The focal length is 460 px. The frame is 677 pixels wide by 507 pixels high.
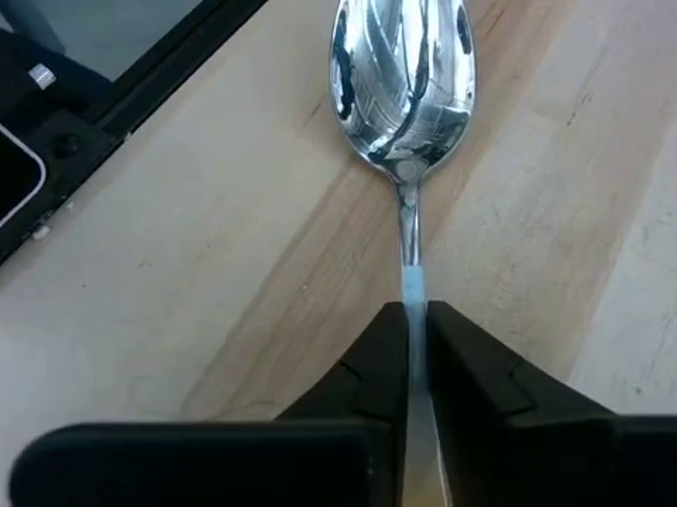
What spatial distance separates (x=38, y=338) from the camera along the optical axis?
106mm

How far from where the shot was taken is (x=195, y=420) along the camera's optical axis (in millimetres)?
95

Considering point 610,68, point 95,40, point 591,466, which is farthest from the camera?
point 95,40

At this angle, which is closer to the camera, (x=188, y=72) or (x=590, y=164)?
(x=590, y=164)

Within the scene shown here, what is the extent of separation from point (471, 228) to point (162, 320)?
72 millimetres

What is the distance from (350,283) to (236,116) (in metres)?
0.057

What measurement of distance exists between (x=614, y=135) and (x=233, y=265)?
0.098 m

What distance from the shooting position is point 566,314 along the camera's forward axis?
93 millimetres

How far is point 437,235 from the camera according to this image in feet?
0.340

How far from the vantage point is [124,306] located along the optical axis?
0.350 ft

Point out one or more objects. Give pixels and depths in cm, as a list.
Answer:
- spoon (405, 71): 9.9 cm

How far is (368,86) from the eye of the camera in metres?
0.103

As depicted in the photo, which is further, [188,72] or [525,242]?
[188,72]

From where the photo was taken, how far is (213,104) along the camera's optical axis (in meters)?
0.126

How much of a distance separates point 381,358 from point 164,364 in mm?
50

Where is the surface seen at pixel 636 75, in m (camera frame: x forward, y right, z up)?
(0.115, 0.080, 0.048)

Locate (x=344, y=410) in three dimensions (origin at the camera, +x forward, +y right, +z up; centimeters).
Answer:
(6.1, 0.1, -2.1)

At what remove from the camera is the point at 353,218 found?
107mm
